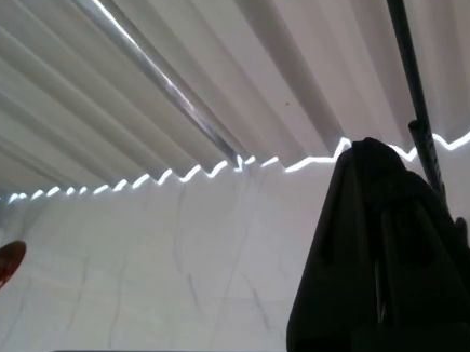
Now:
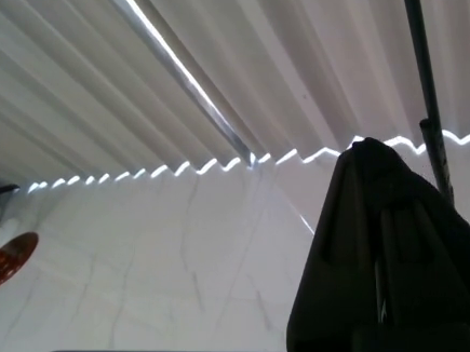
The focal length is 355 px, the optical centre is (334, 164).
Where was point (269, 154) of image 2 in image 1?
[254, 158]
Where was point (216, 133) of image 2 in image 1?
[201, 136]
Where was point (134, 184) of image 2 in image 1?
[116, 193]
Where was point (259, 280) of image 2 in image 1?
[254, 284]
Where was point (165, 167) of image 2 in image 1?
[148, 176]
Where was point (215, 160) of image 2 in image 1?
[199, 166]
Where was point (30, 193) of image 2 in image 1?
[11, 204]
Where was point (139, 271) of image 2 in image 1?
[130, 282]
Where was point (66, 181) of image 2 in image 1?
[45, 193]
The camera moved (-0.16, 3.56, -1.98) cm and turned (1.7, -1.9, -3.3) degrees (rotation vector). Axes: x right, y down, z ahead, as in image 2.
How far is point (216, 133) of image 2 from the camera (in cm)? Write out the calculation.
Match in image 1: (201, 136)
Lens distortion: small
With the camera's turn undone = (201, 136) rotated by (-1.7, 1.9, 3.3) degrees = (216, 140)
Disparity in y = 140 - 133 = 7 px, too small to triangulate
Depth by eye ~ 173.2 cm
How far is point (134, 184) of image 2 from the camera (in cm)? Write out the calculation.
Match in image 1: (116, 193)
Lens distortion: small
With the camera's turn undone = (116, 193) rotated by (-1.7, 1.9, 3.3) degrees = (130, 191)
Disparity in y = 191 - 184 = 7 px, too small to triangulate
Depth by eye ~ 203.9 cm
